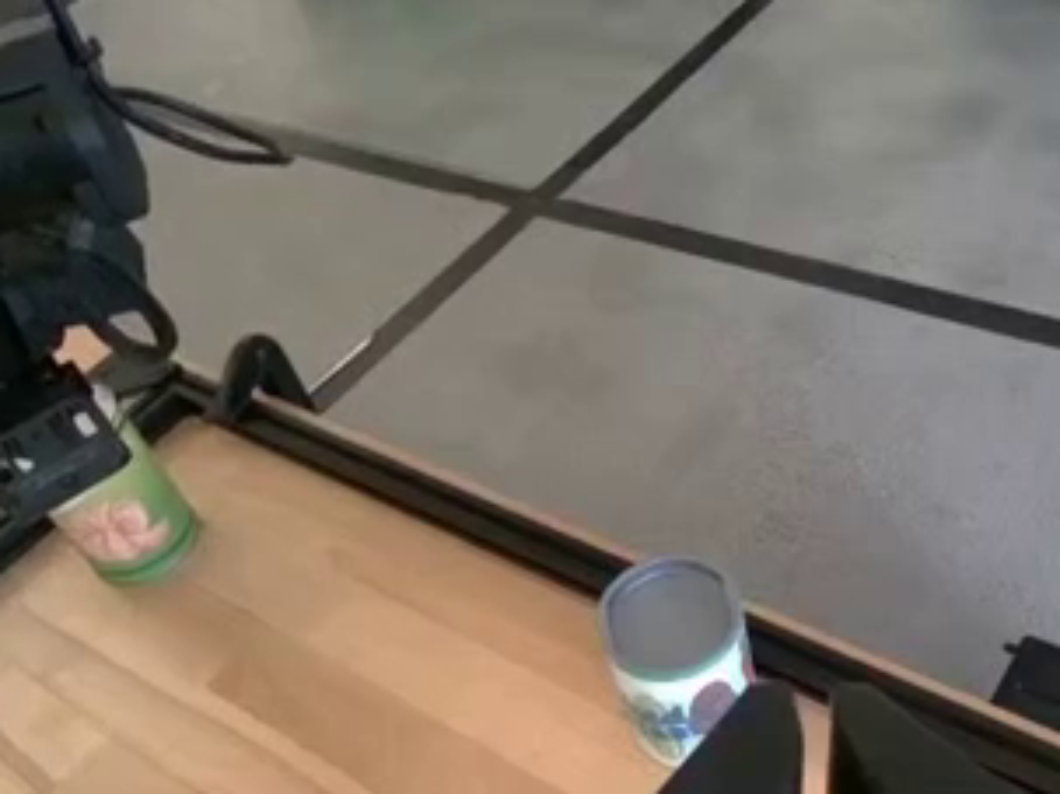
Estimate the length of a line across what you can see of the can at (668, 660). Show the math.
Actual size ≈ 6.0 cm
Edges: (614, 678), (747, 634)
Size in pixels = √((747 - 614)² + (678 - 634)²) = 140 px
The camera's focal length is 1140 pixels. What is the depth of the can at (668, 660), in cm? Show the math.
Distance = focal length · actual size / size in pixels = 1140 · 6.0 / 140 = 48.9 cm
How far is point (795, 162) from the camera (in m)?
2.399
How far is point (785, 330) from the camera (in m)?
2.051
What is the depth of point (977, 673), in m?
1.546
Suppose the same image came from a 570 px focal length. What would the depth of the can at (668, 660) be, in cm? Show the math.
Distance = focal length · actual size / size in pixels = 570 · 6.0 / 140 = 24.4 cm
